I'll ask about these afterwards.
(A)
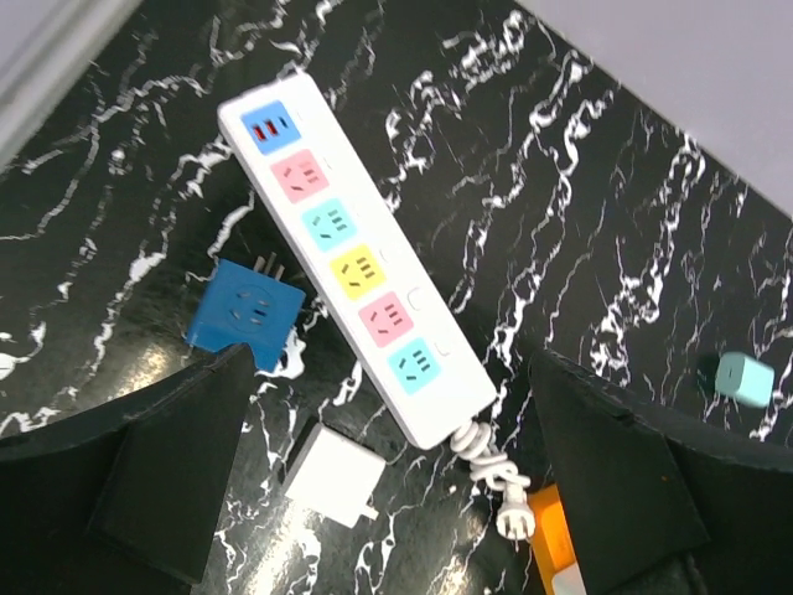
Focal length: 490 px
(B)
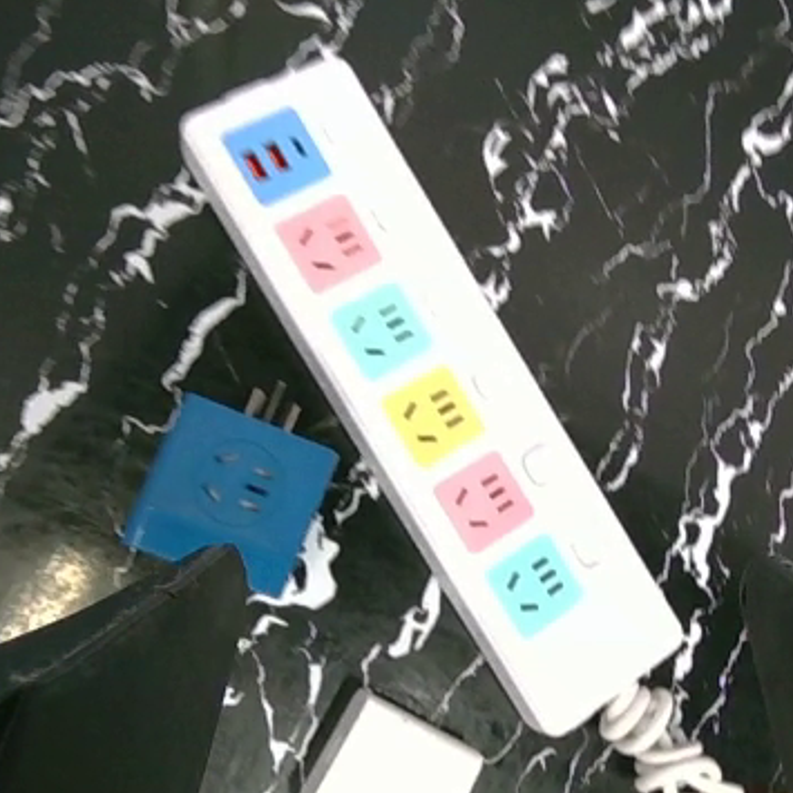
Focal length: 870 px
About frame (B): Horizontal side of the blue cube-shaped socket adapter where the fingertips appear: right
